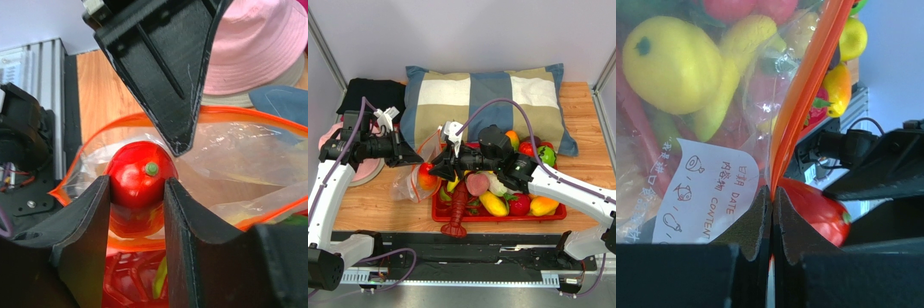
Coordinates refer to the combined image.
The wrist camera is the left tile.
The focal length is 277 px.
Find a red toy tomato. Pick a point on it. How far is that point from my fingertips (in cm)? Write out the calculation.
Where the fingertips would meet: at (133, 184), depth ≈ 14.9 cm
Red toy tomato: at (141, 172), depth ≈ 14.0 cm
Forward = object depth − fingertip depth = 14.0 − 14.9 = -0.9 cm
Right of the fingertips ≈ 0.4 cm
Down from the fingertips ≈ -0.7 cm
Straight-line distance = √(forward² + right² + down²) = √((-0.9)² + 0.4² + (-0.7)²) = 1.2 cm
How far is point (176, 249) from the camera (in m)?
0.09
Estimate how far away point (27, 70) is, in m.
0.60
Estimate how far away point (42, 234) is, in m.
0.07
